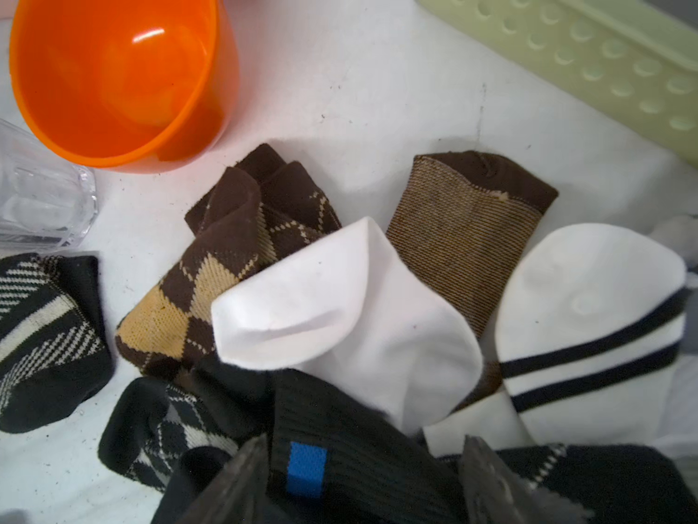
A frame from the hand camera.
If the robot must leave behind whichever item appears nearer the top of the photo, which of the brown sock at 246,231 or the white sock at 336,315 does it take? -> The white sock.
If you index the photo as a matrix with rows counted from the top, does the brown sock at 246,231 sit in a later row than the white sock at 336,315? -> No.
